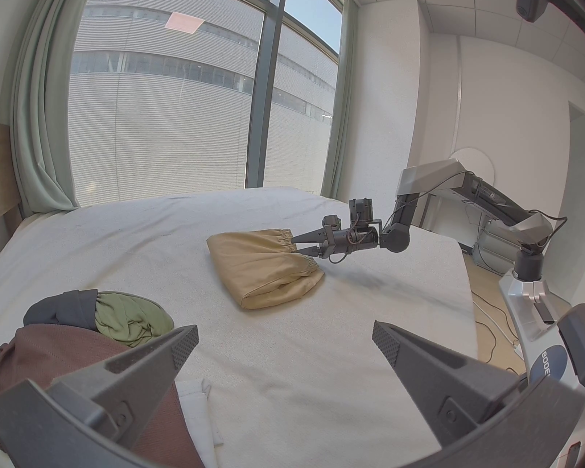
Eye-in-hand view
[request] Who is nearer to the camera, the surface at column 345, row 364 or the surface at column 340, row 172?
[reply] Should be the surface at column 345, row 364.
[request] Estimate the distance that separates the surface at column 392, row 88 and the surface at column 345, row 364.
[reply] Estimated: 7.7 feet.
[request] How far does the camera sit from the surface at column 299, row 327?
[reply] Maybe 1.0 feet.
